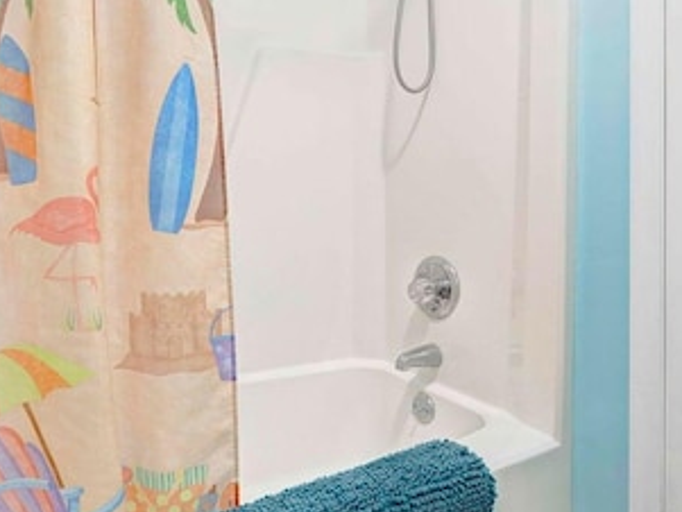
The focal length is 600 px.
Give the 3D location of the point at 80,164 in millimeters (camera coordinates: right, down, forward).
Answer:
(-320, -119, 788)

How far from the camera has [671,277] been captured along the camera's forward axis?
3.27 feet

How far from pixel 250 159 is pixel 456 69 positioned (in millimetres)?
575

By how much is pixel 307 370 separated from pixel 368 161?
60 cm

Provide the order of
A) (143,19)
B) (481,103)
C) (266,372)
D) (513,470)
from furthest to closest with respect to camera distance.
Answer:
1. (266,372)
2. (481,103)
3. (513,470)
4. (143,19)

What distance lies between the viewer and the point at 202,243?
849 mm

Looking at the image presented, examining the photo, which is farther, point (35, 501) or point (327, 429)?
point (327, 429)

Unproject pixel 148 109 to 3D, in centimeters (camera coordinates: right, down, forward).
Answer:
(-25, -20, 83)

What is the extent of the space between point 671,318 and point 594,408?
0.80 feet

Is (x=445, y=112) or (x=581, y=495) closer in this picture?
(x=581, y=495)

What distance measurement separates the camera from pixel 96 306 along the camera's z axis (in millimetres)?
815

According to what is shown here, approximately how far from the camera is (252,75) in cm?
157

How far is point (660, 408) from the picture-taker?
1.03 m

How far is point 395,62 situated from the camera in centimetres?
152

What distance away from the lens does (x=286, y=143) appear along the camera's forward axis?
5.32ft

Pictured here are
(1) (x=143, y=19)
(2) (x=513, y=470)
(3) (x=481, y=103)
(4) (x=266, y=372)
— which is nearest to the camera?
(1) (x=143, y=19)

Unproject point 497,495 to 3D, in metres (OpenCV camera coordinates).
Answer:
(0.28, 0.41, 1.06)

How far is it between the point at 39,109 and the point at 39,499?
50 centimetres

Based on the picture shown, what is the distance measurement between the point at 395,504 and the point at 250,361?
30.3 inches

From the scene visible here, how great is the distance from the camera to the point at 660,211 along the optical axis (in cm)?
100

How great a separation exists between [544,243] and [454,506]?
517 millimetres

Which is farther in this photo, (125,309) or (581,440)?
(581,440)

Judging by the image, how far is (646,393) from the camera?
3.40 feet
